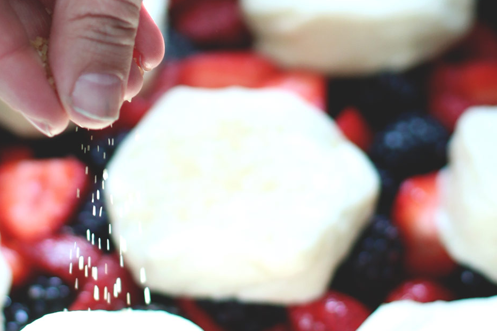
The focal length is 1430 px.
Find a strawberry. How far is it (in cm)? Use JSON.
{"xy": [421, 226], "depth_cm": 34.1}
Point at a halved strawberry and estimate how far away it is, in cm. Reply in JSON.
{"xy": [226, 70], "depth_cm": 38.4}
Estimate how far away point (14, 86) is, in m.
0.27
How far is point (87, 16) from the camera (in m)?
0.26
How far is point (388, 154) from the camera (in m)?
0.36
